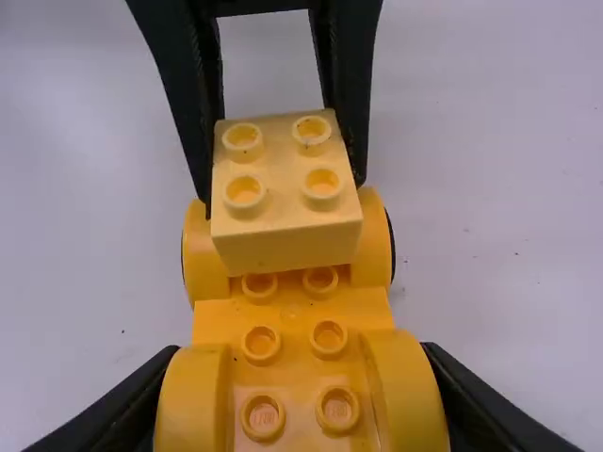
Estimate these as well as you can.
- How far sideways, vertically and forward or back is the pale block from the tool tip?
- 0.5cm to the left, 4.4cm up, 1.1cm forward
